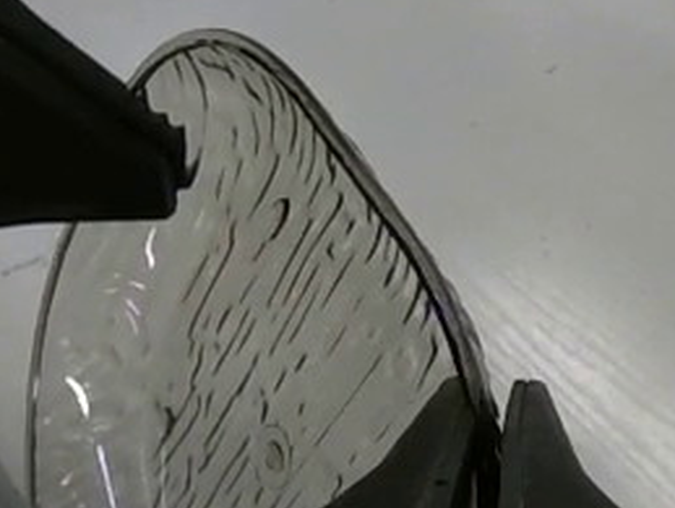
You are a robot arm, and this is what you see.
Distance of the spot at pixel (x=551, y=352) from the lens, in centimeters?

about 39.7 cm

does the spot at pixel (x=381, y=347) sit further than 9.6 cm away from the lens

yep

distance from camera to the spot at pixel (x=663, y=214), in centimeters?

about 39.8 cm

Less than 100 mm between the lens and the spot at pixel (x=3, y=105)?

nope

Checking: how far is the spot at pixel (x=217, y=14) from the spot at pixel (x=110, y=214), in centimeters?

about 36.5 cm

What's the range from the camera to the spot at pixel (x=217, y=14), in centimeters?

about 56.8 cm

